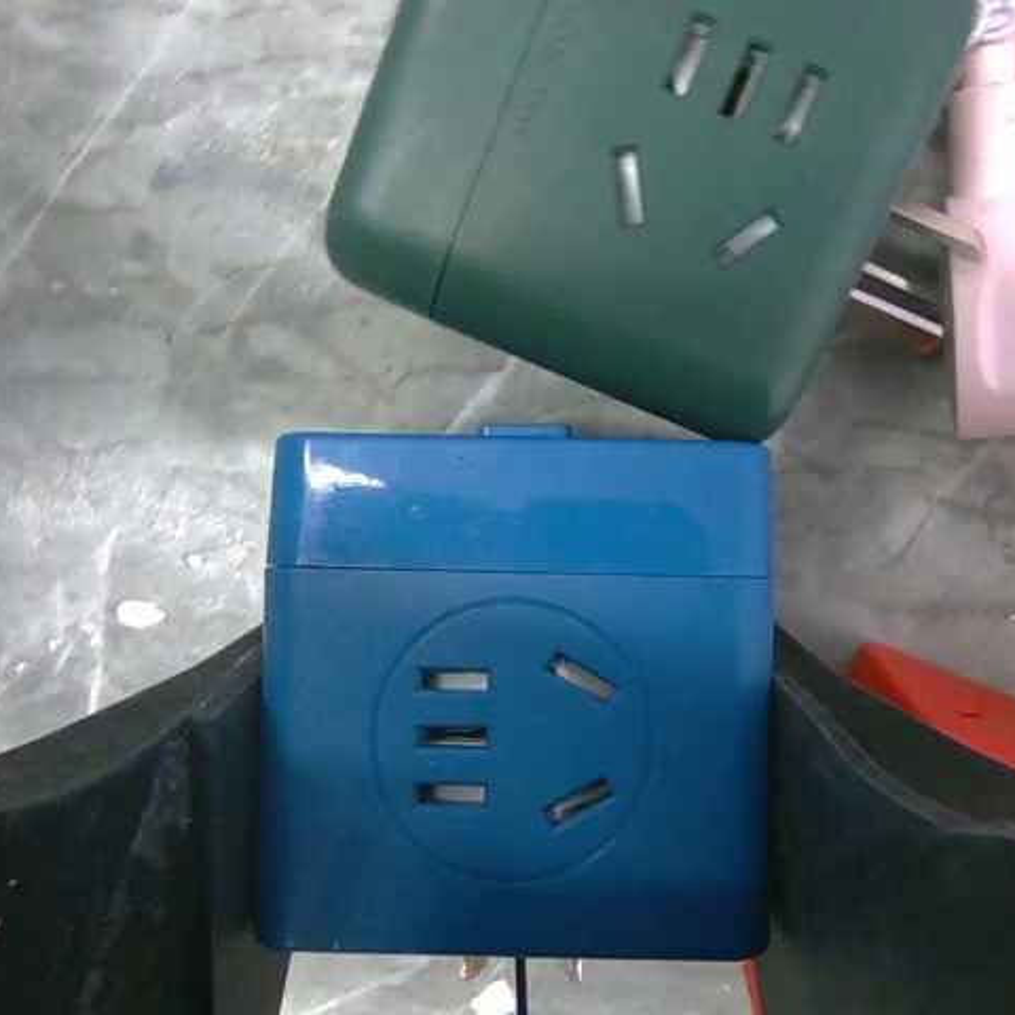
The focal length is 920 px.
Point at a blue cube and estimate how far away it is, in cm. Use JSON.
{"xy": [519, 656], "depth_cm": 10.5}
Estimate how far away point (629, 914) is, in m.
0.103
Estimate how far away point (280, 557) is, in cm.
10.7
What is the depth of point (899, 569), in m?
0.166
